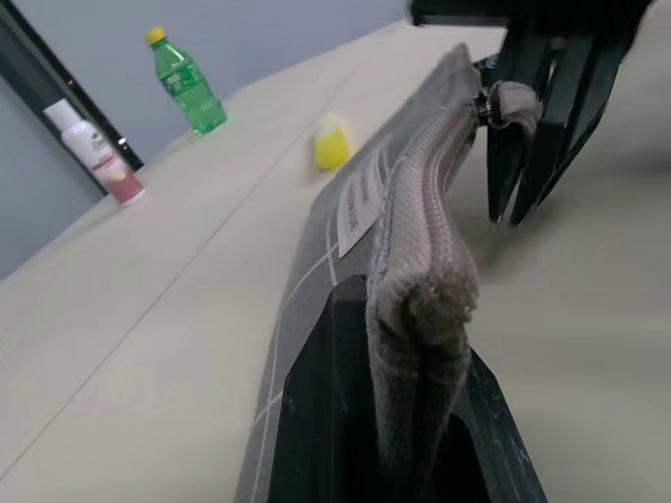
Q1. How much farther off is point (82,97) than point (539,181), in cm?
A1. approx. 62.8 centimeters

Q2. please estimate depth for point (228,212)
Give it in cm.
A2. approx. 38.4 centimeters

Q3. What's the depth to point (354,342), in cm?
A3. approx. 6.5 centimeters

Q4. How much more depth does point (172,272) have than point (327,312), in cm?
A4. approx. 27.0 centimeters

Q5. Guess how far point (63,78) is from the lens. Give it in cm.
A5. approx. 74.8 centimeters

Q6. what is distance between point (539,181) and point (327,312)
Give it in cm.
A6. approx. 10.2 centimeters

